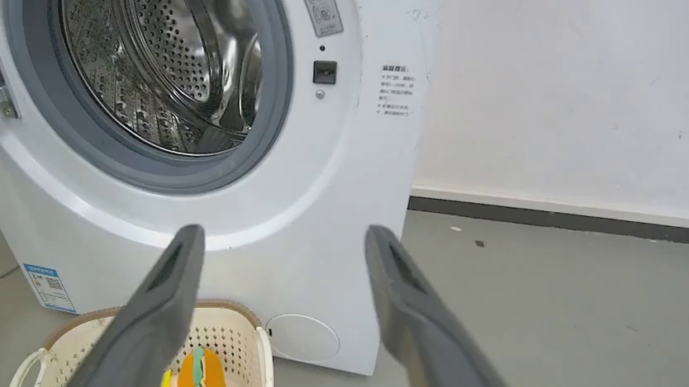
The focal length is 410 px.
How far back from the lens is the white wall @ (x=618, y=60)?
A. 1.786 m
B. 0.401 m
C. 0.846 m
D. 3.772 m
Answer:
C
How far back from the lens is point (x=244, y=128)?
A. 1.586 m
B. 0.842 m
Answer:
B
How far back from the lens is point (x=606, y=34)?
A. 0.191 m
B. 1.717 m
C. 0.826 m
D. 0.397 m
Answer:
C
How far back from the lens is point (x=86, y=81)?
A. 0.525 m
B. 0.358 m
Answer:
A
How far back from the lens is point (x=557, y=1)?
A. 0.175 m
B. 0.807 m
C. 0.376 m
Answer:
B
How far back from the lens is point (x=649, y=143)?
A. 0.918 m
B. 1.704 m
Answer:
A
